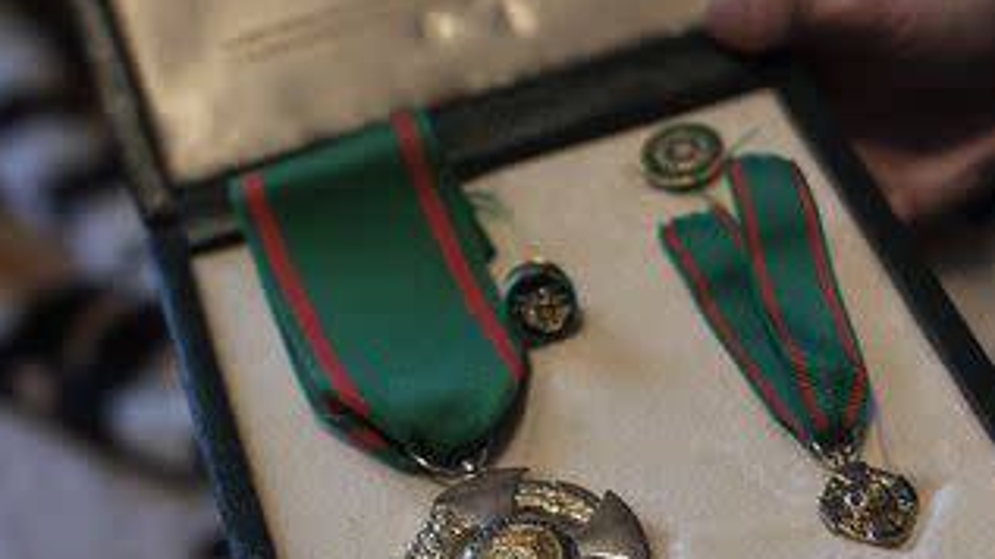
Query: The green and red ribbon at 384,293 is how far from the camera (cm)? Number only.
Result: 51.6
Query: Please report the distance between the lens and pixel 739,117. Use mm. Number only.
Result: 550
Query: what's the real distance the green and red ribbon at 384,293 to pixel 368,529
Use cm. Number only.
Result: 5.5
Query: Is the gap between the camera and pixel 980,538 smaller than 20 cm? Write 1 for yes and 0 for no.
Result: 0
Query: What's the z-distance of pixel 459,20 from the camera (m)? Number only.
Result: 0.560
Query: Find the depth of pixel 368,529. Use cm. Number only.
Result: 48.5
